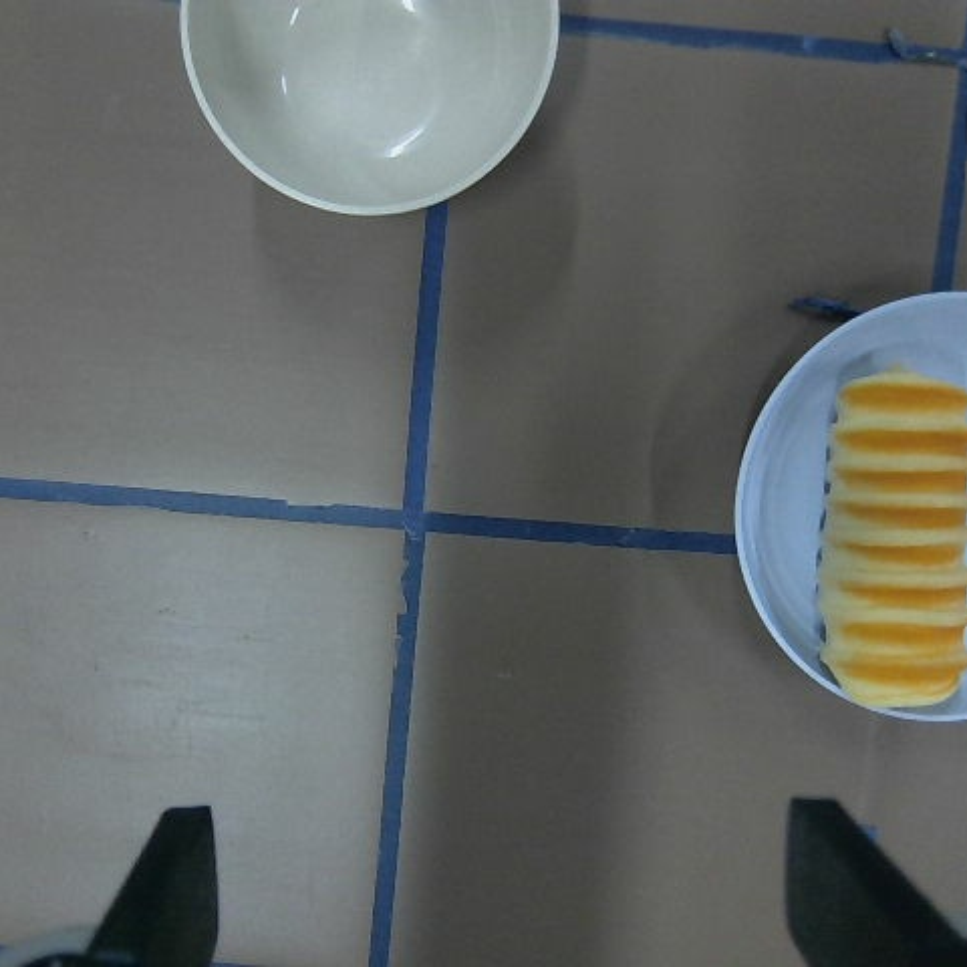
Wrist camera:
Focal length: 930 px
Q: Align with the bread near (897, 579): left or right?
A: Right for the bread near (897, 579).
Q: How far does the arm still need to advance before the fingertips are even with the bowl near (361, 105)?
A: Around 299 millimeters forward.
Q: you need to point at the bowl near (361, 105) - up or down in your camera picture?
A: Head up to aim at the bowl near (361, 105).
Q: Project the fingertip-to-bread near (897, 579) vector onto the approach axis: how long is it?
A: 252 millimeters in the pointing direction.
